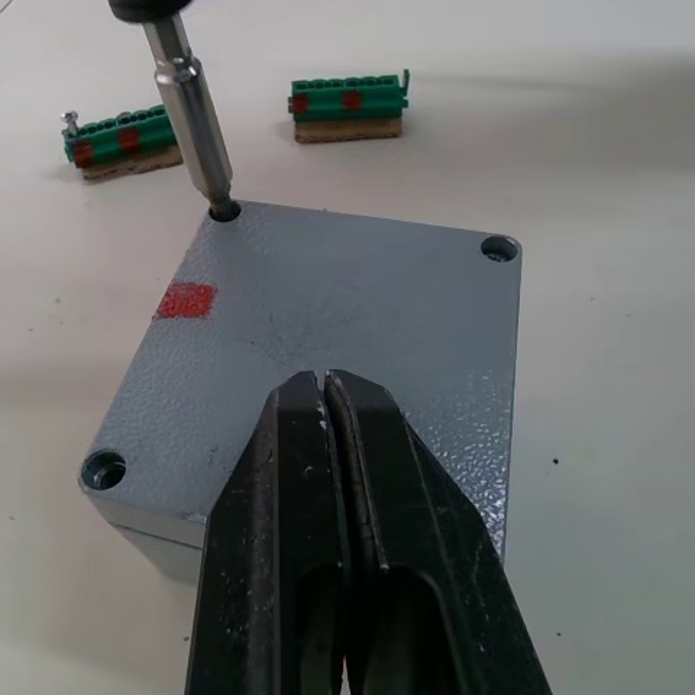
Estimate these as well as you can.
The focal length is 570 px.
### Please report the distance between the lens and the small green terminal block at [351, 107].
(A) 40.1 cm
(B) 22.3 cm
(B) 22.3 cm

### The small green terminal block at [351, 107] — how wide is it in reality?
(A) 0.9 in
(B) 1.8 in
(A) 0.9 in

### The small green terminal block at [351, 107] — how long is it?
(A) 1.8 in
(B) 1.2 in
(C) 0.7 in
(A) 1.8 in

